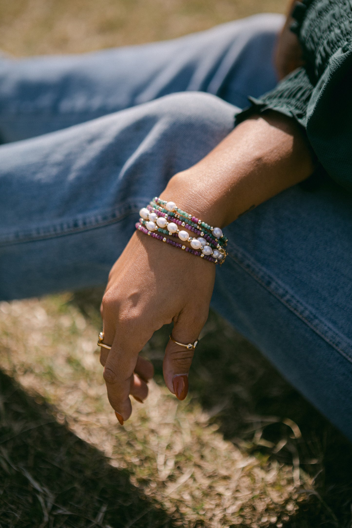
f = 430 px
What's the overall length of the pink beaded bracelet at (175, 243) in inches? Digits only.
Answer:
2.4
How long is the stacked bracelet at (169, 227) in actual size in inches? Digits only.
Answer:
2.5
How far away from the viewer does the pink beaded bracelet at (175, 243) sit in inches? Digits only.
Answer:
11.3
